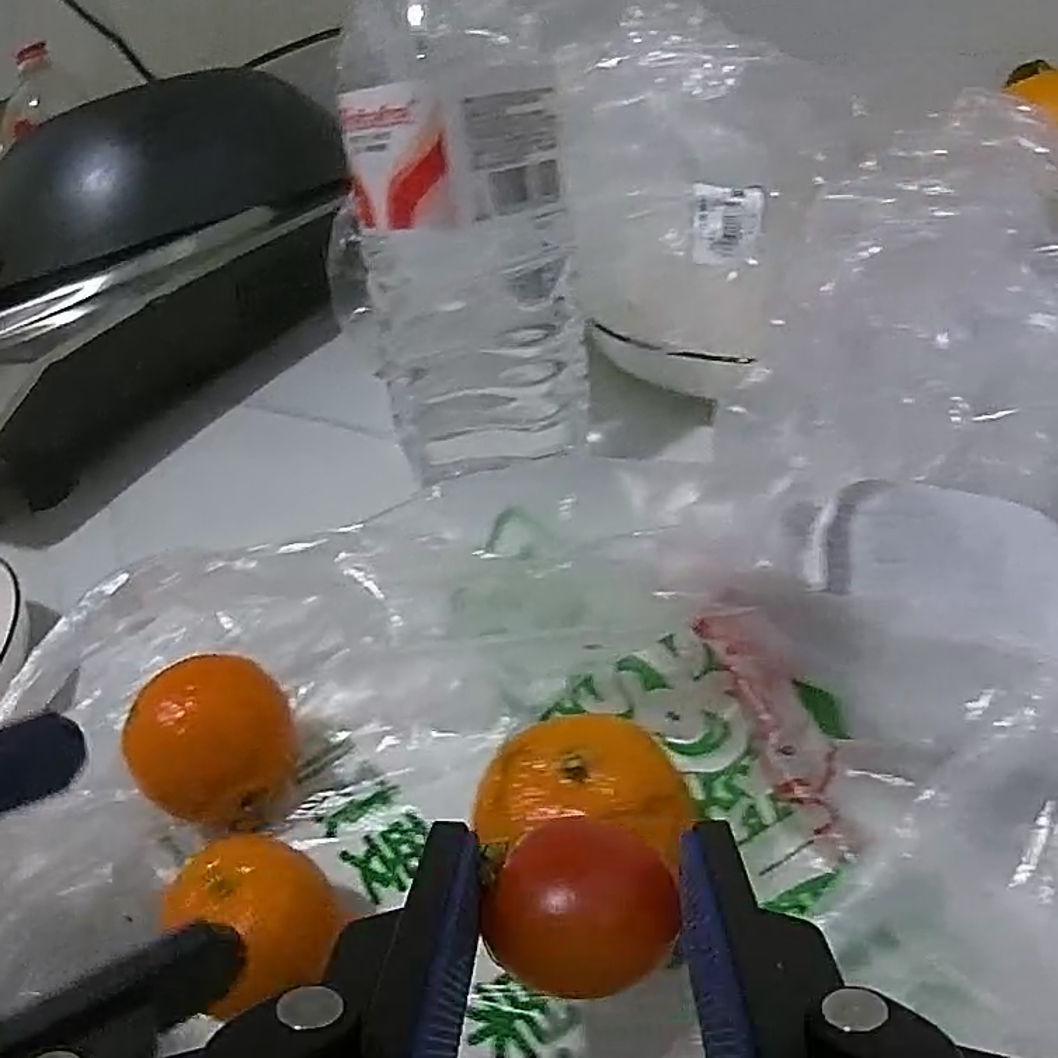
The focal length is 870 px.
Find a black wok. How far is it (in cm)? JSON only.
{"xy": [142, 164], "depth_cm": 41.5}
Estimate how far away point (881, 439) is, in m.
0.171
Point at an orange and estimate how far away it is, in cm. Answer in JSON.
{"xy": [584, 789], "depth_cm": 15.9}
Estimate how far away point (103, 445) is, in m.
0.401
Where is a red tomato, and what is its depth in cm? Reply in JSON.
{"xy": [580, 908], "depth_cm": 11.1}
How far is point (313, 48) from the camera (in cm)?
56.6
